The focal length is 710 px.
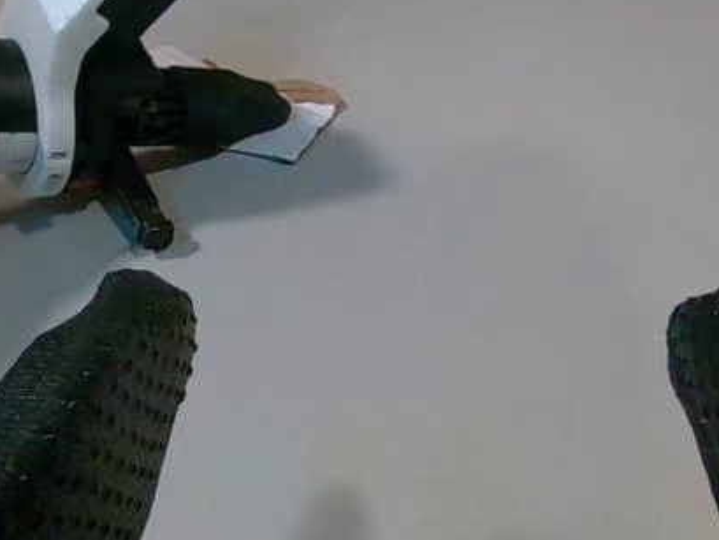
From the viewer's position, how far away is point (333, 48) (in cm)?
37.9

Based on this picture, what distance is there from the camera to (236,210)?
284mm

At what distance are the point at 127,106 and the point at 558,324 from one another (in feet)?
0.579

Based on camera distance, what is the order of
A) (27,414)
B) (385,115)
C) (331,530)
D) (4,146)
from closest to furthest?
1. (27,414)
2. (331,530)
3. (4,146)
4. (385,115)

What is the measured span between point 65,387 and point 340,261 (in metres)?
0.195

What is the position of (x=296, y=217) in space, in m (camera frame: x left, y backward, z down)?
(0.025, -0.280, -0.021)

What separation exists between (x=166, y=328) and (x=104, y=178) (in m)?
0.215

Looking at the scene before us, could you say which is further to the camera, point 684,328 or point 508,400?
point 508,400

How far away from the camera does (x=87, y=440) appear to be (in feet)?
0.227

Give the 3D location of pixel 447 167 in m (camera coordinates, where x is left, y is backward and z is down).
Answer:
(-0.037, -0.302, -0.044)

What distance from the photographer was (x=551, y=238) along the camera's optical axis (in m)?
0.268

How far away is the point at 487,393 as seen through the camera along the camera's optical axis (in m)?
0.218

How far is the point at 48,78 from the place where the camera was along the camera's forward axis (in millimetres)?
243

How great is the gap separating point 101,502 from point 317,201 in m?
0.222

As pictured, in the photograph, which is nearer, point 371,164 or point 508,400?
point 508,400

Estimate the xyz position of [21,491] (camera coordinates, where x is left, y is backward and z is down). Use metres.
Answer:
(0.029, -0.062, 0.019)

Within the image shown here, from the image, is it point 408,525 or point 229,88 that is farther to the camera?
point 229,88

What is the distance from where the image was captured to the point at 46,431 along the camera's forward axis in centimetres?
6.5

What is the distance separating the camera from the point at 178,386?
0.093 m

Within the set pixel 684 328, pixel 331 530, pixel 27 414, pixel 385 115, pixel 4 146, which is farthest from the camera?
pixel 385 115

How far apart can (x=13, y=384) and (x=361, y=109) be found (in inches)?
11.02

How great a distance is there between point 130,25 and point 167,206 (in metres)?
0.072

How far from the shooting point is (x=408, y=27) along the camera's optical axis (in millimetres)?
394
